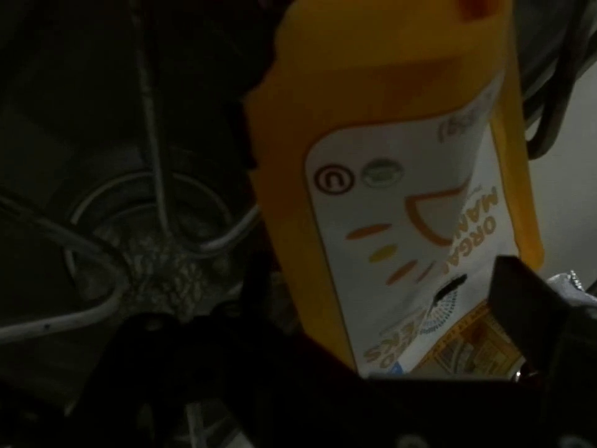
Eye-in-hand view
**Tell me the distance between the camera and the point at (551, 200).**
roughly 0.295m

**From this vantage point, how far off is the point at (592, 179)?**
roughly 0.298m

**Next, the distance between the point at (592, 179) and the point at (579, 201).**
roughly 0.016m

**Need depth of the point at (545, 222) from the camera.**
roughly 0.303m

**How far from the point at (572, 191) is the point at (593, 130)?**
roughly 0.040m

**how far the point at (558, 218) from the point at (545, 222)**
roughly 0.010m

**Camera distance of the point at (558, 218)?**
roughly 0.304m

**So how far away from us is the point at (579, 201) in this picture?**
roughly 0.303m

